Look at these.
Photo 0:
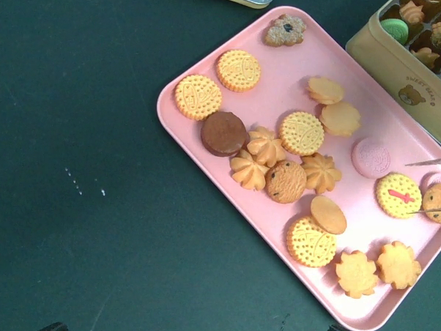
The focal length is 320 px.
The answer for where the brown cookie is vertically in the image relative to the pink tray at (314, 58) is down.
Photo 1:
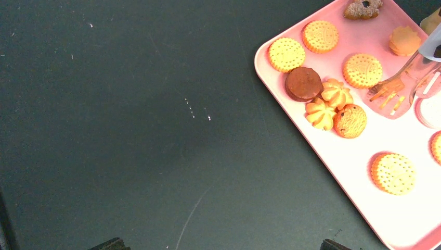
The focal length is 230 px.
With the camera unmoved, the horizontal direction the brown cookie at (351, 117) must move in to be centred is left.
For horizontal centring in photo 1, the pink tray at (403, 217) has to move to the left.
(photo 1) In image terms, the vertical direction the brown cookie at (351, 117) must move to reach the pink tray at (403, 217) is down.
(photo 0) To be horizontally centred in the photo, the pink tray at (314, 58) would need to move left.
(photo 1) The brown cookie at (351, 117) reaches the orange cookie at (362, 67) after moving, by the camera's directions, 3 cm right, 6 cm up and 2 cm forward.
